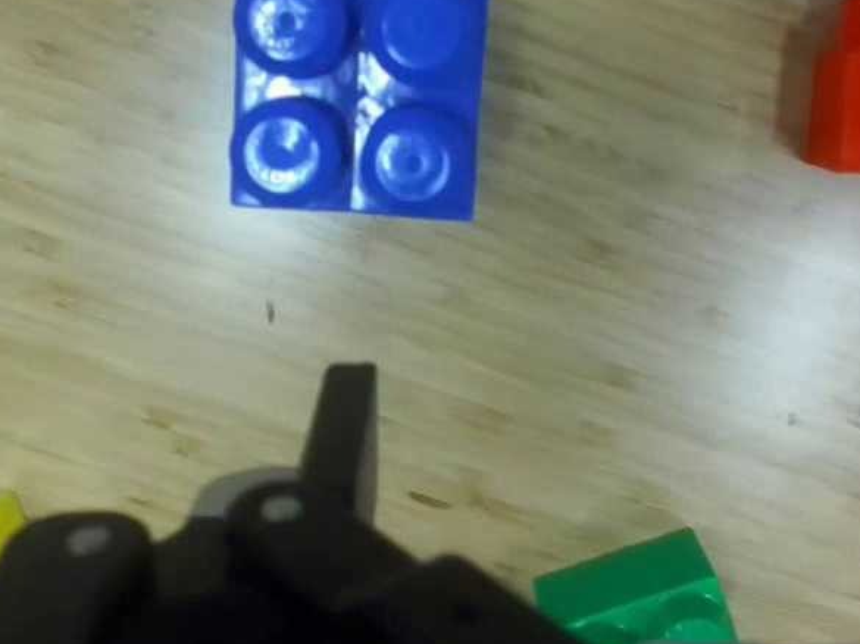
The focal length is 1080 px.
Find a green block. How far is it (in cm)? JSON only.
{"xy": [641, 596], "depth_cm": 37.0}
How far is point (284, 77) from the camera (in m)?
0.263
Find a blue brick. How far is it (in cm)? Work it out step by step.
Location: (360, 37)
Edge pixels: (237, 80), (480, 96)
Size in the image = √((480 − 237)² + (96 − 80)²) = 244 px
True size ≈ 6.0 cm
Distance from the camera = focal length × true size ÷ size in the image = 1080 × 6.0 ÷ 244 = 26.6 cm
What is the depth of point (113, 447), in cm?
39.7
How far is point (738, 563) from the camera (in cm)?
41.3
